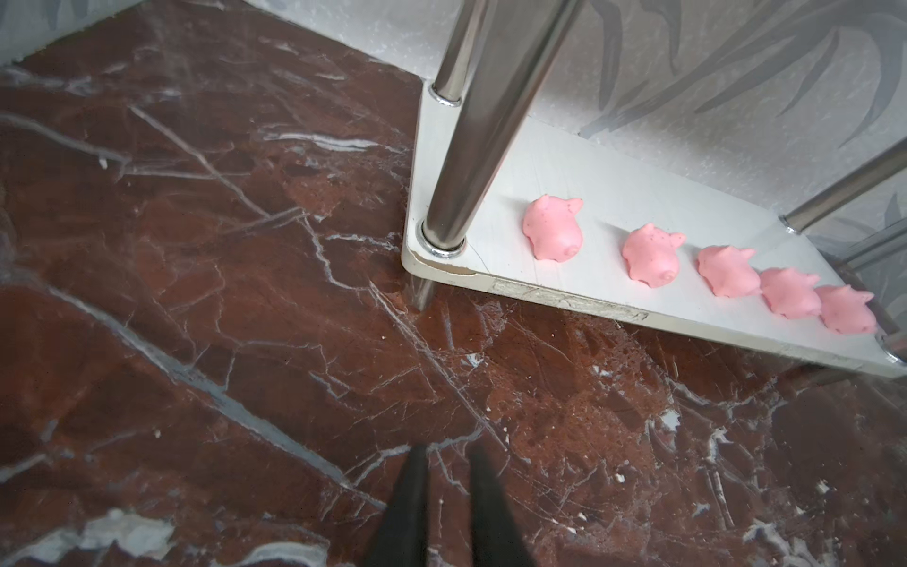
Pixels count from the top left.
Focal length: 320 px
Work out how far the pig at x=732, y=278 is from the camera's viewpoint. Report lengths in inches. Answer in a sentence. Looking through the camera, the pig at x=732, y=278 is about 9.7 inches away.
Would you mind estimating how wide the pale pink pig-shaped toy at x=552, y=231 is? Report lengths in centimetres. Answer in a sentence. The real width of the pale pink pig-shaped toy at x=552, y=231 is roughly 3.5 centimetres.
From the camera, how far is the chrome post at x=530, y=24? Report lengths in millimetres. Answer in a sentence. Relative to the camera, the chrome post at x=530, y=24 sits at a depth of 101 millimetres.
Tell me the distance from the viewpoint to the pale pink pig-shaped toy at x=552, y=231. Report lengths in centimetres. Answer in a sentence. From the lens, the pale pink pig-shaped toy at x=552, y=231 is about 19.4 centimetres away.
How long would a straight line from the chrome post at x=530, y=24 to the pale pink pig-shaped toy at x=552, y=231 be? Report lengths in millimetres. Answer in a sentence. The direct distance between the chrome post at x=530, y=24 and the pale pink pig-shaped toy at x=552, y=231 works out to 111 millimetres.
